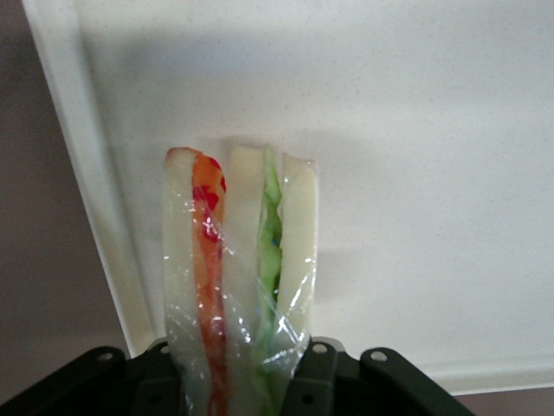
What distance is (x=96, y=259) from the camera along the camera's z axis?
0.535 ft

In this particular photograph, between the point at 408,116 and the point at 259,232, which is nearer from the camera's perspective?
the point at 259,232

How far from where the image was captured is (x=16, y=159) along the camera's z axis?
137 mm

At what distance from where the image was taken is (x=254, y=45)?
123mm

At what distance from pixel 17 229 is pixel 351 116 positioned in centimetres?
15.7

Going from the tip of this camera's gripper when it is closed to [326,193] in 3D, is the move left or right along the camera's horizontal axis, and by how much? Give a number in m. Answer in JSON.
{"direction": "right", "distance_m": 0.034}

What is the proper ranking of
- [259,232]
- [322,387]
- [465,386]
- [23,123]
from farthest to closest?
[465,386] > [23,123] > [259,232] > [322,387]

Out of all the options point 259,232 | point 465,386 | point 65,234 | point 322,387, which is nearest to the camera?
point 322,387

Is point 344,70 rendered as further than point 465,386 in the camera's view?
No

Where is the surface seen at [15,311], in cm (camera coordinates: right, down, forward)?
(-13.7, 5.1, 17.3)

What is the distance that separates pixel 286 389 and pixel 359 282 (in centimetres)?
10.6

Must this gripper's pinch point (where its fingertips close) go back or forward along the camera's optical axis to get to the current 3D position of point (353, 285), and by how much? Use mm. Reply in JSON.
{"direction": "forward", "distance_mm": 21}

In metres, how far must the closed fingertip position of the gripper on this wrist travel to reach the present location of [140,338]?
0.068

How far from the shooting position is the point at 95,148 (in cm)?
13.3

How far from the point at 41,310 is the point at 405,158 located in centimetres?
19.9

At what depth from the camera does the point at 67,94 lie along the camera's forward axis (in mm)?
124

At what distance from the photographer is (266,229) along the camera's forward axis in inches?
4.32

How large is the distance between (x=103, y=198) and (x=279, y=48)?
9.4 cm

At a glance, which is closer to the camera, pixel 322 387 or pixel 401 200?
pixel 322 387

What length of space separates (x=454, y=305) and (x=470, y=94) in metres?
0.124

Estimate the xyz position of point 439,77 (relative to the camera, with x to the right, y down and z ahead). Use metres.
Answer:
(0.065, -0.055, 0.136)

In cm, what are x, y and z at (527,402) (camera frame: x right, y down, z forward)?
(19.7, 15.0, 26.6)

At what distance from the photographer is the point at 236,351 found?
0.322 feet

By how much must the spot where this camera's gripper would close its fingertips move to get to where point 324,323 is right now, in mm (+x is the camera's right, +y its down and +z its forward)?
(38, 13, 33)

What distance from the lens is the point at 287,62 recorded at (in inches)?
5.02

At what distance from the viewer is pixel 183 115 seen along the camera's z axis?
132 millimetres

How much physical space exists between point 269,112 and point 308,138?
0.020 metres
